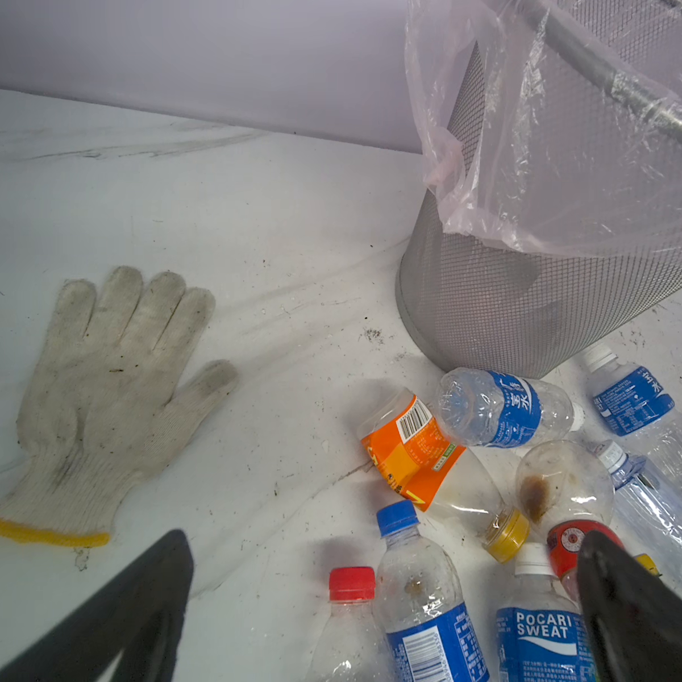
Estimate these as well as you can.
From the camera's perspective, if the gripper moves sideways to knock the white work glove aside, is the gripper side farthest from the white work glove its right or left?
Right.
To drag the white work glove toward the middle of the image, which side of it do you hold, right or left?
Right.
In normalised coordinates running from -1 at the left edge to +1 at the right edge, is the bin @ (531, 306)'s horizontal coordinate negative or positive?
Positive.
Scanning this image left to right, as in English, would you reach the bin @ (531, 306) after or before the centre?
After.
